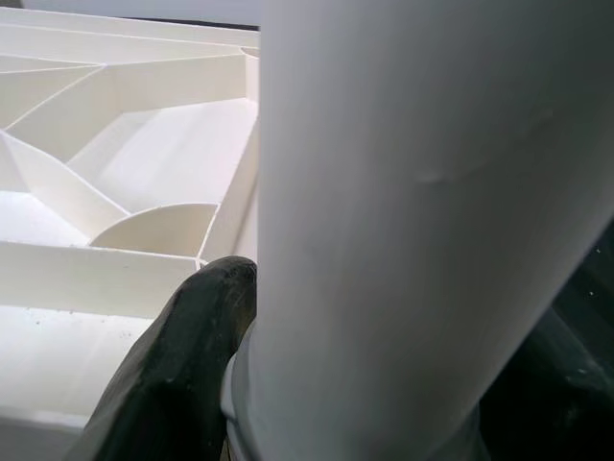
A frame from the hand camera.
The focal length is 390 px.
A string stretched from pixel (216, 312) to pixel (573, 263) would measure 2 in.
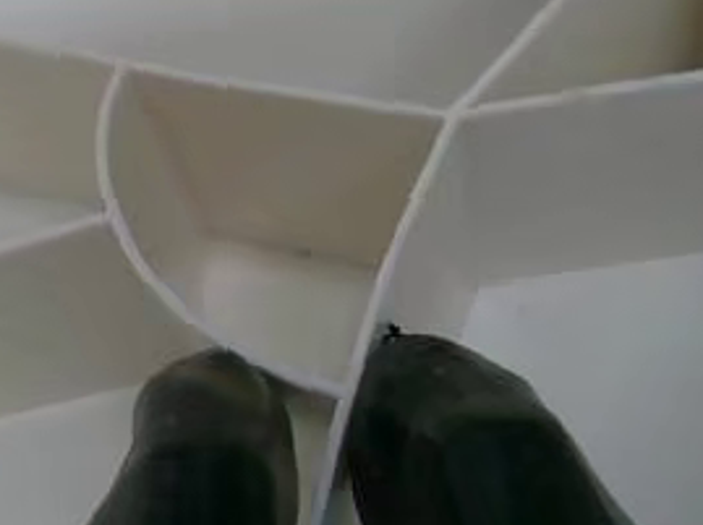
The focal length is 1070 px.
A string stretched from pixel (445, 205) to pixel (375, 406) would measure 1 in.
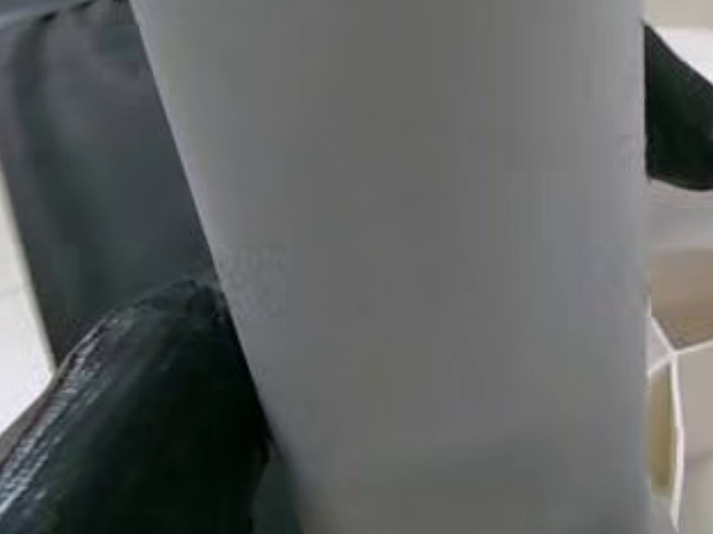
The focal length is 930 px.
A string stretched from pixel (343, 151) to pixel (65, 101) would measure 13 in.
